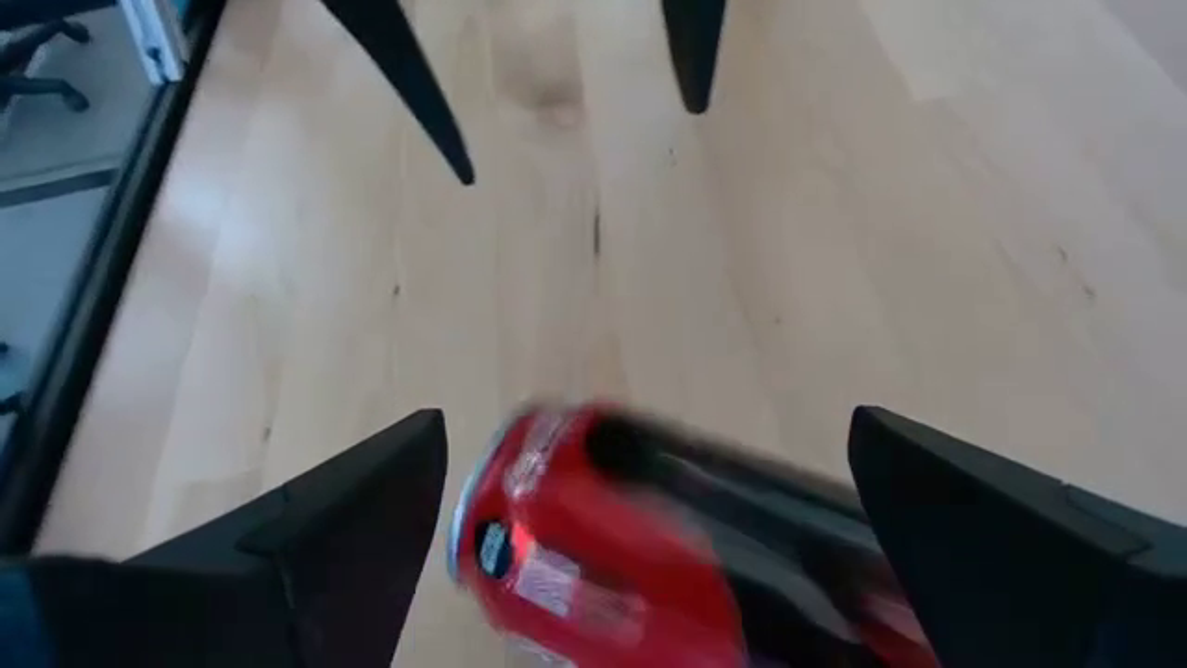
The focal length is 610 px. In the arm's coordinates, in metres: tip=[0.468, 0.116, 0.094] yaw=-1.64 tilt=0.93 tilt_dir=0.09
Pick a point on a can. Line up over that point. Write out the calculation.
Can: at (594, 540)
Going straight down, the gripper lands at: (669, 487)
Gap right in the image ~ -0.016 m
Gap up in the image ~ -0.011 m
Image right, in the arm's axes = (cos(yaw), sin(yaw)) = (cos(-1.64), sin(-1.64)) = (-0.069, -0.998)
Image up, in the arm's axes = (-sin(yaw), cos(yaw)) = (0.998, -0.069)
Move = gap right * image right + gap up * image up = -0.016 * (-0.069, -0.998) + (-0.011) * (0.998, -0.069) = (-0.010, 0.017) m
Target = tip + move = (0.468, 0.116) + (-0.010, 0.017) = (0.458, 0.133) m
Length of the move = sqrt((-0.010)**2 + 0.017**2) = 0.01972 m
Lined up before the move (within 0.02 m)? 0.01972 < 0.02, so yes
